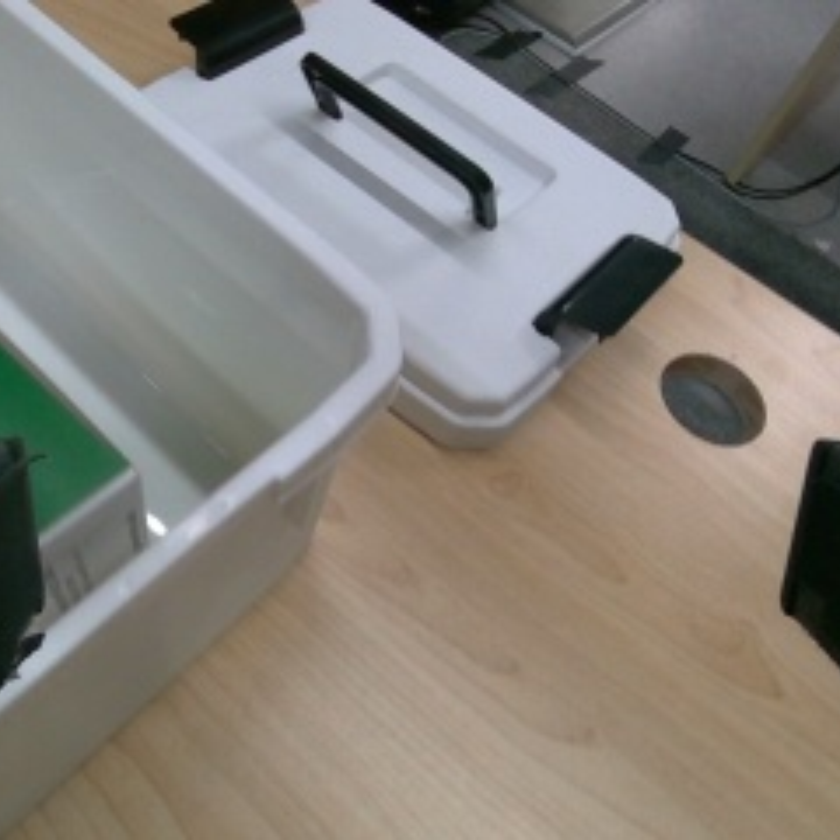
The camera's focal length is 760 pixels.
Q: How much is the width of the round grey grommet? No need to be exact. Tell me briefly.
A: The round grey grommet is approximately 48 millimeters in width.
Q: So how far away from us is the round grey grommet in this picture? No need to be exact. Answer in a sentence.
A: Measured from the camera, the round grey grommet is 348 millimeters away.
